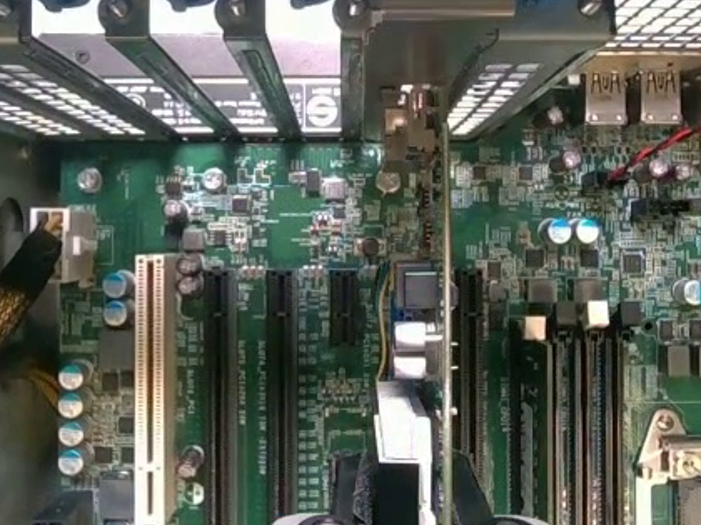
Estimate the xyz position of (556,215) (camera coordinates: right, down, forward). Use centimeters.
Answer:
(7.0, -1.6, 22.3)

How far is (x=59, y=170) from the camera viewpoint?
0.737 feet

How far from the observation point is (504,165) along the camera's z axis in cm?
22.3

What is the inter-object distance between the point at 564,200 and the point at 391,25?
0.136 m

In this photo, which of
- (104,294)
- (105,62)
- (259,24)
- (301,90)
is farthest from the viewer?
(104,294)

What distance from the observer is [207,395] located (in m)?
0.222

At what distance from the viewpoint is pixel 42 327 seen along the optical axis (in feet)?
0.705

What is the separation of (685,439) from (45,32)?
0.734ft

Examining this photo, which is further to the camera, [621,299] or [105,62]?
[621,299]

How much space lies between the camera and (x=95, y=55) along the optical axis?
0.128 m

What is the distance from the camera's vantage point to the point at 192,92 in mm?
157

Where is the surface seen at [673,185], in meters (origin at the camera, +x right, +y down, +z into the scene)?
(0.110, -0.026, 0.222)

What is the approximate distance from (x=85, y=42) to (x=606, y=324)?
0.167 m

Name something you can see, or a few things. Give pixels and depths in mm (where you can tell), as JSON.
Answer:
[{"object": "gpu", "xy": [423, 305]}, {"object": "motherboard", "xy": [304, 202], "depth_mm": 223}]

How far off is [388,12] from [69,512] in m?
0.184

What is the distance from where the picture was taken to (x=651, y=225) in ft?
0.734

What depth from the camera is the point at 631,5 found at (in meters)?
0.152

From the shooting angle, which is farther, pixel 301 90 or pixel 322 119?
pixel 322 119
